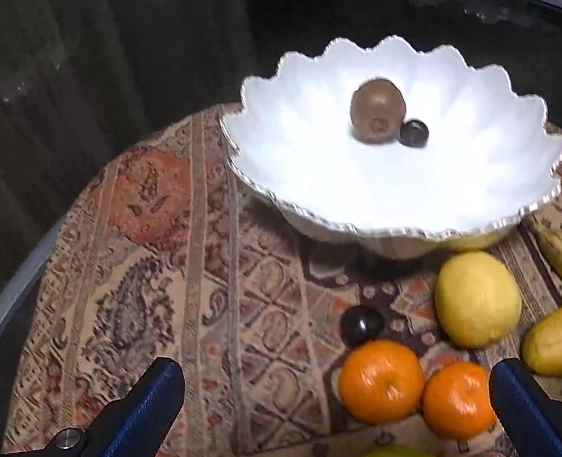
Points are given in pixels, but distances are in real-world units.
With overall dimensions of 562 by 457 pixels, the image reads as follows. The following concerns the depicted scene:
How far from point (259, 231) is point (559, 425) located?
0.262 m

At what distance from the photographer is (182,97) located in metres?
0.564

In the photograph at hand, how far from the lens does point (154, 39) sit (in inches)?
18.44

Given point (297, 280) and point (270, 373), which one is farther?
point (297, 280)

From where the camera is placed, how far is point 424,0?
39.4cm

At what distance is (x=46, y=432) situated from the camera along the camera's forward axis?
0.680 feet

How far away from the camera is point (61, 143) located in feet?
1.326

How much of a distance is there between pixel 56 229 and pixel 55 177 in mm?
70

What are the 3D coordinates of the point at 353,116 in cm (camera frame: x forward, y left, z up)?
(32.8, -6.5, 10.4)

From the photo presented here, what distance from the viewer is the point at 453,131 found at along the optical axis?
34.1cm

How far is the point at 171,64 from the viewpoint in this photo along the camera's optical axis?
517 mm

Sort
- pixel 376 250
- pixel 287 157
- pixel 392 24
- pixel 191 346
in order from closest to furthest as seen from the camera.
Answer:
pixel 376 250 < pixel 191 346 < pixel 287 157 < pixel 392 24

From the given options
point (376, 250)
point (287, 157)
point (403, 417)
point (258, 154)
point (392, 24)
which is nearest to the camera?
point (403, 417)

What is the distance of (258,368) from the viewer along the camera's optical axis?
0.746 feet

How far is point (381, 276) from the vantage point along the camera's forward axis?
10.22 inches

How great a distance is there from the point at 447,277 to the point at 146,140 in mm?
369

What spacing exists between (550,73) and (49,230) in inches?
26.91

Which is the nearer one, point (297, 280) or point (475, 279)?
point (475, 279)

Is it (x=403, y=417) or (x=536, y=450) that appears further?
(x=403, y=417)

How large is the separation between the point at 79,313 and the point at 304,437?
204mm

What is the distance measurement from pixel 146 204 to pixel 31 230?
19.9cm

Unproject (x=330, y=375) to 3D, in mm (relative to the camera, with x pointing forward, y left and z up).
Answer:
(217, -29, -91)

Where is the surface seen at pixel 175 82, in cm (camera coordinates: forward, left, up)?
(53.9, 17.0, 22.8)
